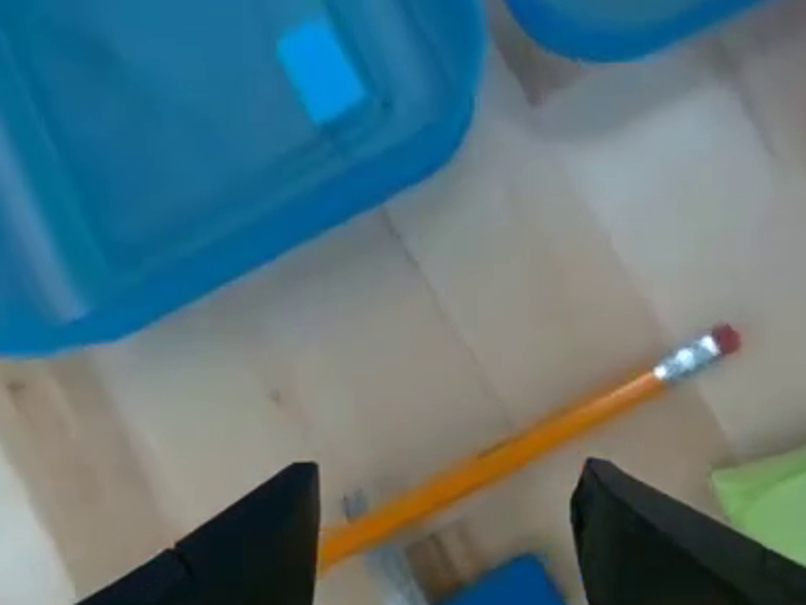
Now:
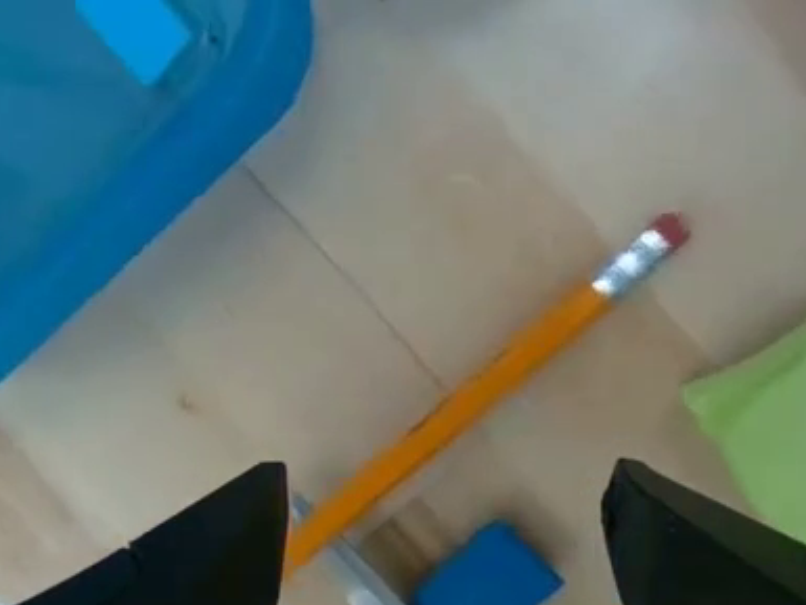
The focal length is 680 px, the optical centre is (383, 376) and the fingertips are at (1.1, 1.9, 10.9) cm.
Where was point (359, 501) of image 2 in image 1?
[409, 512]
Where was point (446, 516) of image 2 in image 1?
[484, 542]
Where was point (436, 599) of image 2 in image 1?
out of view
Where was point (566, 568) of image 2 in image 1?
out of view
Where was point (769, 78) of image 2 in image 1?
out of view
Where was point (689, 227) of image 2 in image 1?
[741, 339]
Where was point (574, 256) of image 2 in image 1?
[642, 344]
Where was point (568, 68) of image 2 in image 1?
[667, 192]
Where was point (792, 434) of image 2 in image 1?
[799, 526]
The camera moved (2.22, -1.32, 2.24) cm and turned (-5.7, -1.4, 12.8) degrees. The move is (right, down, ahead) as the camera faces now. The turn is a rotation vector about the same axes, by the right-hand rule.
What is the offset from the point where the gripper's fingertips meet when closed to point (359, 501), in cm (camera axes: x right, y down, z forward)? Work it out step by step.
Match in image 1: (409, 512)
Lens distortion: small
Without the rotation = (409, 512) rotated by (5.7, 1.4, -12.8) degrees = (447, 433)
Shift in x = 447 - 359 = 88 px
Pixels from centre = 447 - 383 = 64 px
Depth = (focal length · move right - pixels from centre · move ahead) / shift = (680 · 2.22 - 64 · 2.24) / 88 = (1509.6 - 143.36) / 88 = 1366.24 / 88 = 15.5 cm
Right of the camera = (x - centre x) · depth / focal length = (359 - 383) · 15.5 / 680 = -0.5 cm
Down from the camera = (y - centre y) · depth / focal length = (501 - 376) · 15.5 / 680 = 2.8 cm
Offset = (right, down, depth) - fingertips = (-0.5, 2.8, 15.5) - (1.1, 1.9, 10.9) = (-1.6, 0.9, 4.6) cm
Would closing now pinch that exact spot? no
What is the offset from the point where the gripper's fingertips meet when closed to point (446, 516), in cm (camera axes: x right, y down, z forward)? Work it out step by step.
Match in image 1: (484, 542)
Lens distortion: small
Without the rotation = (484, 542) rotated by (5.7, 1.4, -12.8) degrees = (525, 445)
Shift in x = 525 - 446 = 79 px
Pixels from centre = 525 - 383 = 142 px
Depth = (focal length · move right - pixels from centre · move ahead) / shift = (680 · 2.22 - 142 · 2.24) / 79 = (1509.6 - 318.08) / 79 = 1191.52 / 79 = 15.1 cm
Right of the camera = (x - centre x) · depth / focal length = (446 - 383) · 15.1 / 680 = 1.4 cm
Down from the camera = (y - centre y) · depth / focal length = (516 - 376) · 15.1 / 680 = 3.1 cm
Offset = (right, down, depth) - fingertips = (1.4, 3.1, 15.1) - (1.1, 1.9, 10.9) = (0.3, 1.2, 4.2) cm
Would closing now pinch that exact spot? no
